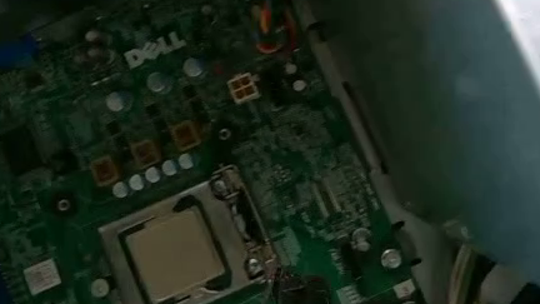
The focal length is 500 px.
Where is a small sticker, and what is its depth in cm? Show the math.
Location: (41, 275)
Endpoints: (27, 282), (57, 270)
Size in pixels = sqrt((57 - 27)^2 + (282 - 270)^2) = 32 px
Real size ≈ 1.4 cm
Depth = focal length * real size / size in pixels = 500 * 1.4 / 32 = 21.9 cm
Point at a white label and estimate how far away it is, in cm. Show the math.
Location: (159, 46)
Endpoints: (126, 61), (179, 38)
Size in pixels = sqrt((179 - 126)^2 + (61 - 38)^2) = 58 px
Real size ≈ 2.5 cm
Depth = focal length * real size / size in pixels = 500 * 2.5 / 58 = 21.6 cm
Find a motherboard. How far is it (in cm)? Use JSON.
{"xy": [153, 169], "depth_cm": 20.4}
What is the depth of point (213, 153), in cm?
21.2
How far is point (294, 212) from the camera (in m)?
0.21
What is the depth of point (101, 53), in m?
0.21
